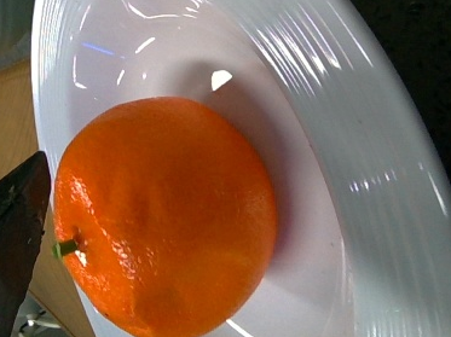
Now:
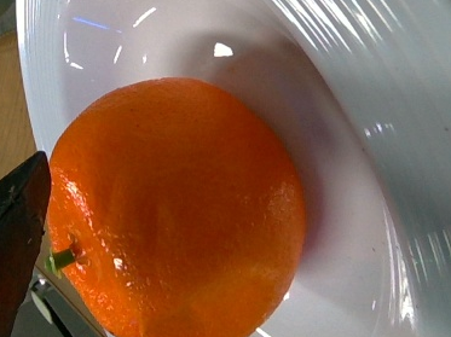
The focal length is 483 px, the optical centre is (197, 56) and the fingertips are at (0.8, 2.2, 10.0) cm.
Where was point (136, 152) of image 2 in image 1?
[133, 154]
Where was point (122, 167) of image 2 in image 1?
[122, 166]
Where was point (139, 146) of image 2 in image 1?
[137, 150]
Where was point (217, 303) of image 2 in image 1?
[197, 284]
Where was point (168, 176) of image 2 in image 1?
[160, 174]
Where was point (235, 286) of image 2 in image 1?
[212, 269]
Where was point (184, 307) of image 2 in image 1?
[169, 285]
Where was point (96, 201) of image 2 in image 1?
[98, 193]
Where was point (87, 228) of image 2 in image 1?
[89, 218]
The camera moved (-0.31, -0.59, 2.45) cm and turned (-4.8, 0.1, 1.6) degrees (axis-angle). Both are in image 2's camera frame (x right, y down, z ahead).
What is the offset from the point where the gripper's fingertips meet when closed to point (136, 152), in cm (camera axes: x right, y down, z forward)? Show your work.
Match in image 1: (133, 154)
Lens distortion: small
With the camera's turn undone = (133, 154) rotated by (4.8, -0.1, -1.6) degrees = (135, 114)
Shift in y = 114 - 152 = -38 px
Pixels from centre = 114 - 56 = 58 px
Depth = (focal length * move down - pixels from centre * move ahead) / shift = (483 * (-0.59) - 58 * 2.45) / (-38) = (-284.97 - 142.1) / (-38) = -427.07 / (-38) = 11.2 cm
Right of the camera = (x - centre x) * depth / focal length = (136 - 197) * 11.2 / 483 = -1.4 cm
Down from the camera = (y - centre y) * depth / focal length = (152 - 56) * 11.2 / 483 = 2.2 cm
From the fingertips = (right, down, depth) - fingertips = (-1.4, 2.2, 11.2) - (0.8, 2.2, 10.0) = (-2.2, 0.0, 1.2) cm
Between the fingers? maybe
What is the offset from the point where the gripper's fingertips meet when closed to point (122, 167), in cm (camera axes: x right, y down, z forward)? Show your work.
Match in image 1: (122, 166)
Lens distortion: small
With the camera's turn undone = (122, 166) rotated by (4.8, -0.1, -1.6) degrees = (125, 126)
Shift in y = 126 - 167 = -41 px
Pixels from centre = 126 - 56 = 70 px
Depth = (focal length * move down - pixels from centre * move ahead) / shift = (483 * (-0.59) - 70 * 2.45) / (-41) = (-284.97 - 171.5) / (-41) = -456.47 / (-41) = 11.1 cm
Right of the camera = (x - centre x) * depth / focal length = (122 - 197) * 11.1 / 483 = -1.7 cm
Down from the camera = (y - centre y) * depth / focal length = (167 - 56) * 11.1 / 483 = 2.6 cm
From the fingertips = (right, down, depth) - fingertips = (-1.7, 2.6, 11.1) - (0.8, 2.2, 10.0) = (-2.5, 0.4, 1.1) cm
Between the fingers? maybe
